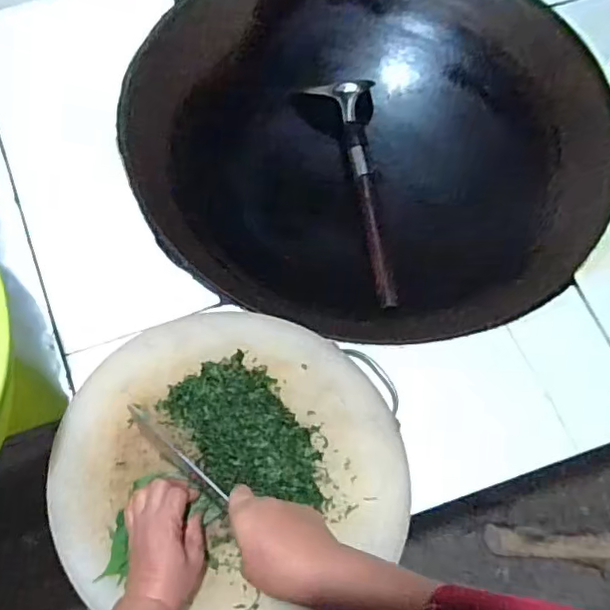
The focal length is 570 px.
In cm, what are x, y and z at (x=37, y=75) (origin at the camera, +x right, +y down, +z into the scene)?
(-38.1, -32.0, 81.1)

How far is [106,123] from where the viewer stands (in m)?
0.78

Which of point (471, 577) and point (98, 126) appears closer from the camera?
point (98, 126)

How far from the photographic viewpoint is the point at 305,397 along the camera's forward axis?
2.065 feet

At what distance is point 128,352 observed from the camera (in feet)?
2.02

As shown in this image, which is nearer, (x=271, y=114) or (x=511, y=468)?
(x=511, y=468)

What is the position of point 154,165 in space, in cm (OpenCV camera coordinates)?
(-21.3, -18.8, 80.5)

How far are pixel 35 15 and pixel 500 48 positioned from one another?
68.2cm

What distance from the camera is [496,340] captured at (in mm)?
716

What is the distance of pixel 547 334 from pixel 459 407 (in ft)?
0.41

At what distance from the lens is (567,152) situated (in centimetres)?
89.3

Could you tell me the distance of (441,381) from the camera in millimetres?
729

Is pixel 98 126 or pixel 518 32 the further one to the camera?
pixel 518 32

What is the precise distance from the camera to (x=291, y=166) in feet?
3.24

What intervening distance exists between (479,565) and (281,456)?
94.8 cm

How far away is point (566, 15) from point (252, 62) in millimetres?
434

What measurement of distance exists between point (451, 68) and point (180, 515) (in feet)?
2.58

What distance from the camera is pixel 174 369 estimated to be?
623 millimetres

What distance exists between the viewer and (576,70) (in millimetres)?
912

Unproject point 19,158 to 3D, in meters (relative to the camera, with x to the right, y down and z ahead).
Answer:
(-0.377, -0.191, 0.734)

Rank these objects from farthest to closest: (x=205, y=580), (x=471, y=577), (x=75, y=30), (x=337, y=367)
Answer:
(x=471, y=577), (x=75, y=30), (x=337, y=367), (x=205, y=580)

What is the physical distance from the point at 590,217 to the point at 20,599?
3.960 feet

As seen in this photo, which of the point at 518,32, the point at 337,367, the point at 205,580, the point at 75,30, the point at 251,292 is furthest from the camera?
the point at 518,32
